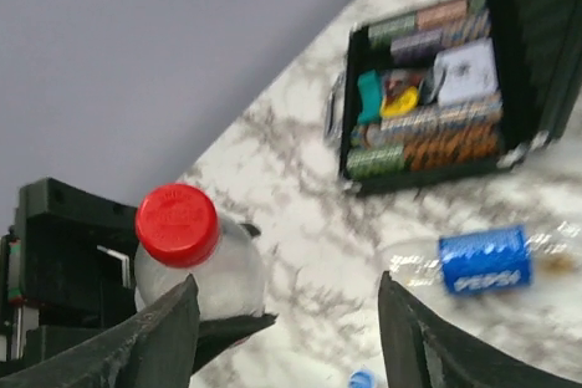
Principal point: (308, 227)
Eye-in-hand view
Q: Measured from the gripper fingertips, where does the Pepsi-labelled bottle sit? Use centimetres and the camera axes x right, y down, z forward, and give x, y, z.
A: (16.4, 1.0, 28.5)
